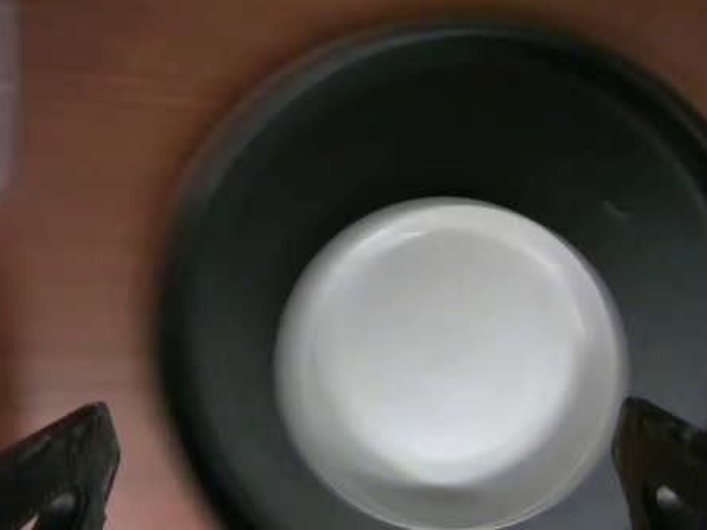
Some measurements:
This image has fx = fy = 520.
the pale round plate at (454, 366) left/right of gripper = right
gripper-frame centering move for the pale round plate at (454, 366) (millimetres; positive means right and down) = [49, 119]
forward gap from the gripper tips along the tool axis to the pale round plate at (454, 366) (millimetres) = 164
